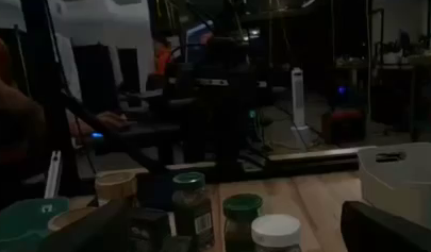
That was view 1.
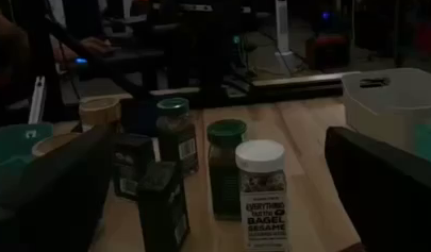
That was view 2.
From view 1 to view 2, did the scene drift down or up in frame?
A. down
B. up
B
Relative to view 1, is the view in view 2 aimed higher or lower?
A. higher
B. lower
B
